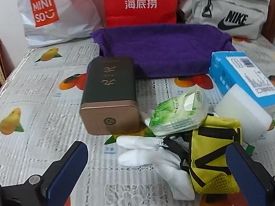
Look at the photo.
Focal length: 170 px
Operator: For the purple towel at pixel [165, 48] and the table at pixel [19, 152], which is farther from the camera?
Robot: purple towel
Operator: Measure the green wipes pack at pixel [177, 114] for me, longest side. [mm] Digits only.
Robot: 86
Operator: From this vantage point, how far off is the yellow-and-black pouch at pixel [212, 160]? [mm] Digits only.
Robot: 198
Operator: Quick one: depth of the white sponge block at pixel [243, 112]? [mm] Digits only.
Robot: 214
